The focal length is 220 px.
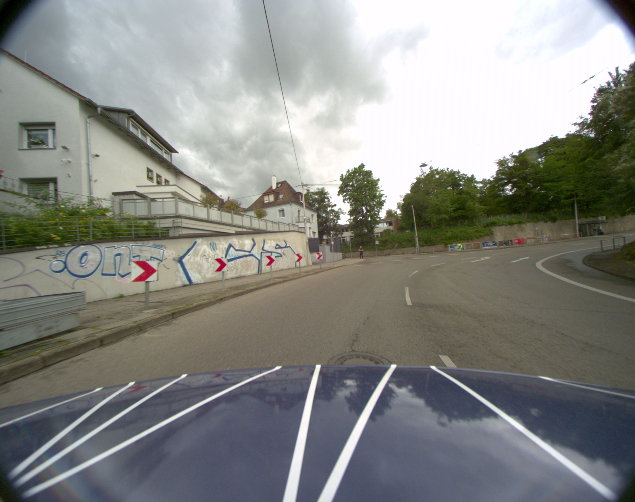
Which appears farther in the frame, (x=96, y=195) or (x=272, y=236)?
(x=272, y=236)

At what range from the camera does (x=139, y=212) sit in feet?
36.4

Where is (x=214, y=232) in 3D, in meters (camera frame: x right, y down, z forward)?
(-6.20, -1.22, 13.30)

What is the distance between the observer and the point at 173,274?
9999mm

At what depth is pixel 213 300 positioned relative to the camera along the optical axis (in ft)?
23.4

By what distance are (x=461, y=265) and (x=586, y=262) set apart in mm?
6189

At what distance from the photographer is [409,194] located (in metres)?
43.9

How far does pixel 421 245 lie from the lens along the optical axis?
128 feet

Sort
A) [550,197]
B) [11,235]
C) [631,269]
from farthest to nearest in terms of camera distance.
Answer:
1. [550,197]
2. [631,269]
3. [11,235]

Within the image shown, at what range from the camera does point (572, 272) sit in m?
10.4

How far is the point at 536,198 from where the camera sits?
43.2 meters

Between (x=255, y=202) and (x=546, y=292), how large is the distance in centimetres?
3425

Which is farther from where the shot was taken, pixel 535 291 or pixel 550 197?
pixel 550 197

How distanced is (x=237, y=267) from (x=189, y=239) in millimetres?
3411

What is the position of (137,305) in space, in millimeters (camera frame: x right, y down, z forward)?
(-5701, 1621, 7001)

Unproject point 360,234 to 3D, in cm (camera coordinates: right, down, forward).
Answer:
(873, -401, 4702)

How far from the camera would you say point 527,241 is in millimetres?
31377

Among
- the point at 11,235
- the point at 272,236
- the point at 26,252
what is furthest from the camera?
the point at 272,236

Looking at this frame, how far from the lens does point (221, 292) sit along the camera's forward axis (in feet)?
28.6

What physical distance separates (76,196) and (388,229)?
61515 millimetres

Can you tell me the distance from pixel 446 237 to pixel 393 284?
33573 mm

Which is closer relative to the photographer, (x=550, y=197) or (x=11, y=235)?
(x=11, y=235)

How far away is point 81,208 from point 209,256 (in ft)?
17.2
